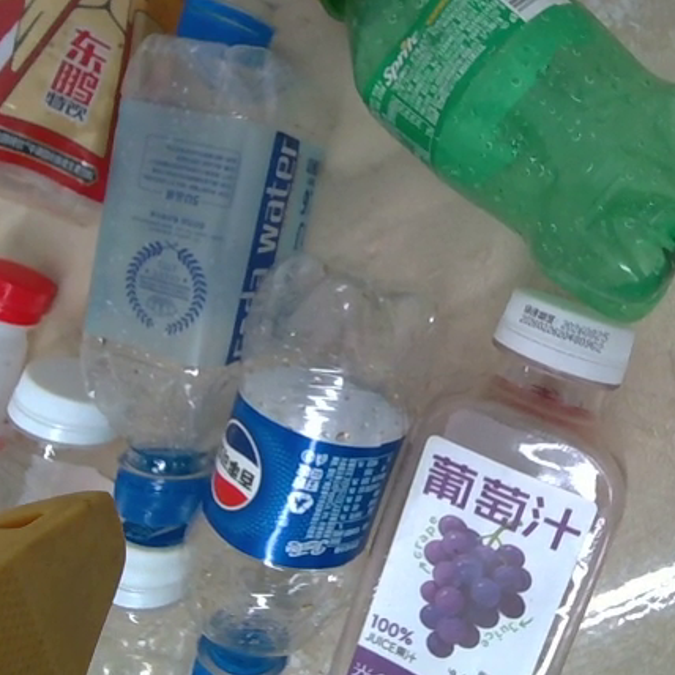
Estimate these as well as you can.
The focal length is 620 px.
1. Is the strip of image to the left of the green bottle at <557, 114> narrower than the strip to its right?
no
2. If the blue-labelled bottle at <303, 477> were knocked directly away from the green bottle at <557, 114>, would it slide toward the right or left edge of the picture?
left
3. A curtain drawn sideways across the camera's view hides the blue-labelled bottle at <303, 477> sooner than the grape juice bottle at <500, 554>. Was it drawn from the right or left?
left
4. With columns numbered from the left edge, is the column shift that would bring the grape juice bottle at <500, 554> to the centre positive or negative?
negative
